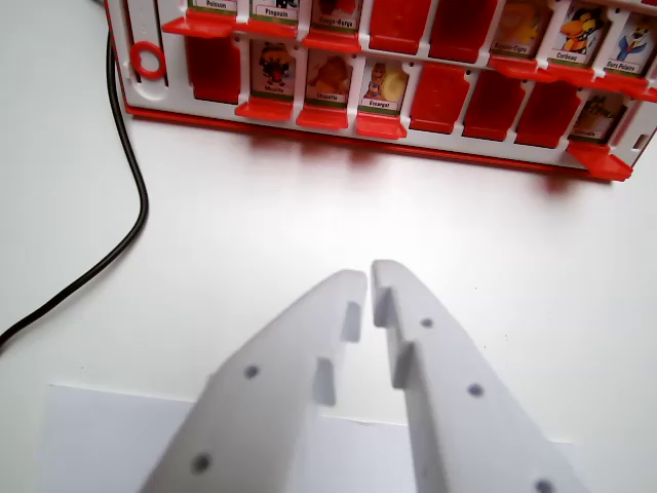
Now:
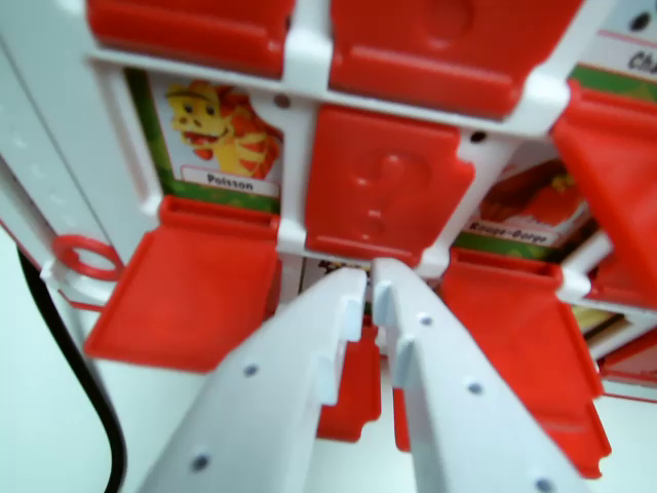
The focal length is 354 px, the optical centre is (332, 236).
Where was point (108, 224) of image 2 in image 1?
[163, 23]
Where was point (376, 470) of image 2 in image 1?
[304, 213]
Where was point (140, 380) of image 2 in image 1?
[162, 162]
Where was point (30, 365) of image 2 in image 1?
[95, 155]
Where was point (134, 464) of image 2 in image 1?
[156, 213]
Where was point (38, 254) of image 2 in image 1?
[120, 51]
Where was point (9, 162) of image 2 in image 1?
out of view
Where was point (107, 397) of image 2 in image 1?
[141, 173]
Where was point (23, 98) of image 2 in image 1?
out of view
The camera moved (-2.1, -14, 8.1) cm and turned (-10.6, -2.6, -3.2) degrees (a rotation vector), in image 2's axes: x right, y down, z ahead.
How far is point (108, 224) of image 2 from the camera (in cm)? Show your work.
Match in image 1: (163, 23)
Lens distortion: small
Without the rotation = (163, 23) rotated by (10.6, 2.6, 3.2) degrees = (175, -83)
Shift in y = -83 - 224 = -307 px
Pixels from centre = -83 - 236 = -319 px
Depth = (focal length * move down - pixels from centre * move ahead) / shift = (354 * (-14) - (-319) * 8.1) / (-307) = (-4956 - (-2583.9)) / (-307) = -2372.1 / (-307) = 7.7 cm
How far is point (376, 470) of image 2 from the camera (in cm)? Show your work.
Match in image 1: (304, 213)
Lens distortion: small
Without the rotation = (304, 213) rotated by (10.6, 2.6, 3.2) degrees = (323, 145)
Shift in y = 145 - 470 = -325 px
Pixels from centre = 145 - 236 = -91 px
Depth = (focal length * move down - pixels from centre * move ahead) / shift = (354 * (-14) - (-91) * 8.1) / (-325) = (-4956 - (-737.1)) / (-325) = -4218.9 / (-325) = 13.0 cm
